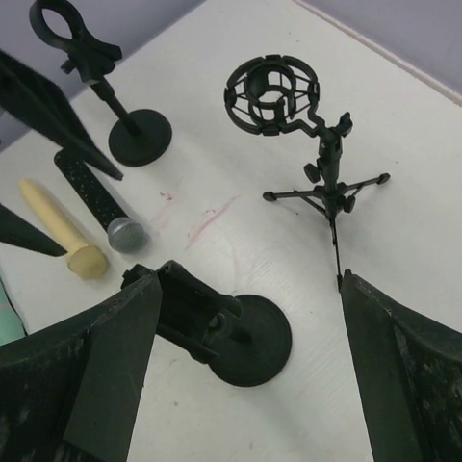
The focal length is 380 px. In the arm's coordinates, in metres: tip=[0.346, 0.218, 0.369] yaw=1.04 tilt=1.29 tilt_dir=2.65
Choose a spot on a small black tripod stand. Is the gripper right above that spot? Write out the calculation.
Small black tripod stand: at (286, 77)
Going straight down, the gripper lands at: (302, 363)
Gap right in the picture ~ 0.008 m, ignoring height (the point only appears left of the landing spot because of the viewpoint)
Gap up in the picture ~ 0.251 m
Picture right, in the arm's axes = (cos(yaw), sin(yaw)) = (cos(1.04), sin(1.04)) = (0.506, 0.862)
Picture up, in the arm's axes = (-sin(yaw), cos(yaw)) = (-0.862, 0.506)
Move = gap right * picture right + gap up * picture up = 0.008 * (0.506, 0.862) + 0.251 * (-0.862, 0.506) = (-0.212, 0.134) m
New position = tip + move = (0.346, 0.218) + (-0.212, 0.134) = (0.134, 0.352) m
Distance to move = sqrt((-0.212)**2 + 0.134**2) = 0.251 m
Lined up (within 0.02 m)? 0.251 >= 0.02, so no
